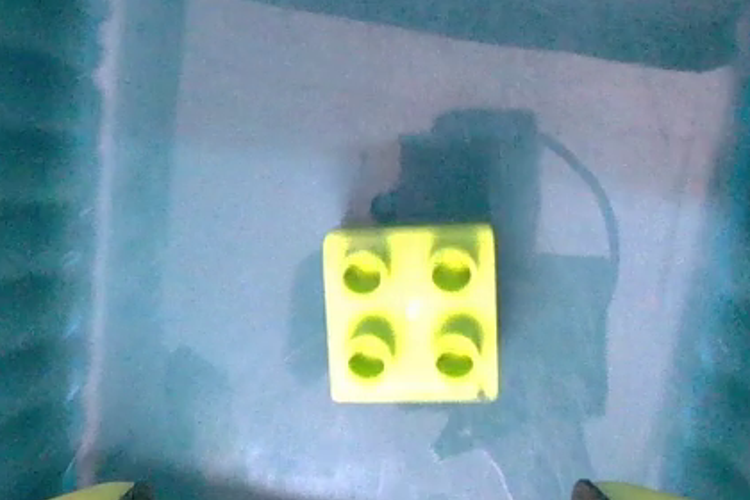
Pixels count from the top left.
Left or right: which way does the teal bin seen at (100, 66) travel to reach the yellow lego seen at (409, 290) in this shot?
right
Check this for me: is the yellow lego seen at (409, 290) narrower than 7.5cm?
yes
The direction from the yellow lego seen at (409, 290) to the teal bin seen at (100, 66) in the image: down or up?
up
